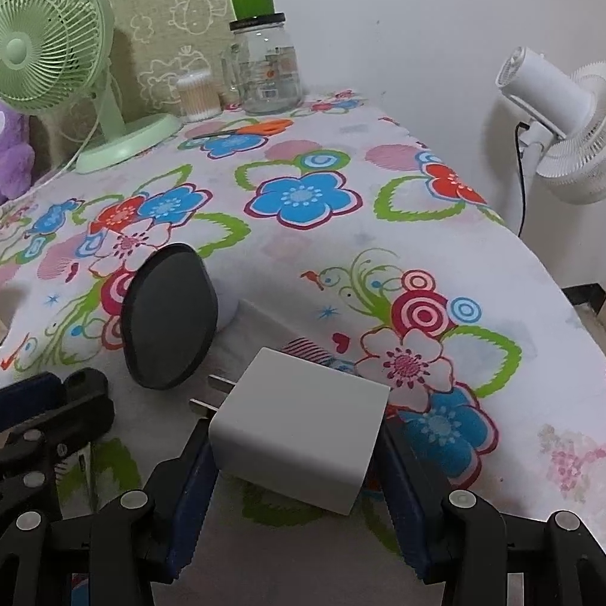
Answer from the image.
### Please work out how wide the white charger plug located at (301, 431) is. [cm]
4.5 centimetres.

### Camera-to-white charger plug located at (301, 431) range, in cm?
9.8 centimetres.

